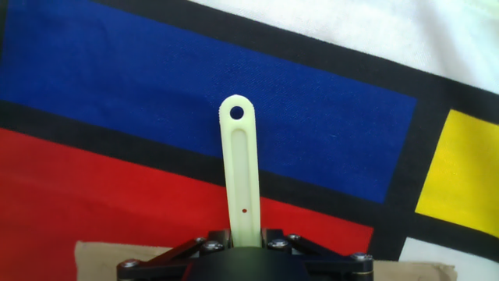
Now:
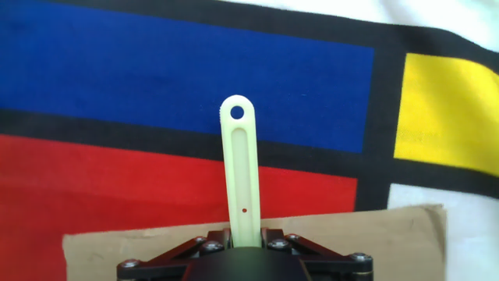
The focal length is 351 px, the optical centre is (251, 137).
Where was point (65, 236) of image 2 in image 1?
[78, 242]
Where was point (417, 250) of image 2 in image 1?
out of view
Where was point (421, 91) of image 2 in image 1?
[456, 150]
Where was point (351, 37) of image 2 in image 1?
[394, 83]
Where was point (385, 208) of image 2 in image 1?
[397, 259]
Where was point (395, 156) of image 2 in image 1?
[417, 211]
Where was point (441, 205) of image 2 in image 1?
[453, 266]
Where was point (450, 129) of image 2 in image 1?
[478, 192]
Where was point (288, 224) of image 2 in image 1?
hidden
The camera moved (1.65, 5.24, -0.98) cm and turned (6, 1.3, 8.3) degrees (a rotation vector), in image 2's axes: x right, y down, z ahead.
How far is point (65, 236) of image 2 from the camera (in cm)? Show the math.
Match in image 1: (78, 242)
Lens distortion: small
With the camera's turn undone = (78, 242) rotated by (-6, -1.3, -8.3) degrees = (81, 311)
Disparity in y = 311 - 236 = 75 px
Pixels from centre = 311 - 137 = 174 px
Depth = (focal length * move down - pixels from centre * move ahead) / disparity = (351 * 5.24 - 174 * (-0.98)) / 75 = (1839.24 - (-170.52)) / 75 = 2009.76 / 75 = 26.8 cm
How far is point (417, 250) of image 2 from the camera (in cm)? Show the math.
Match in image 1: out of view, so can't triangulate
Depth ≈ 27.7 cm
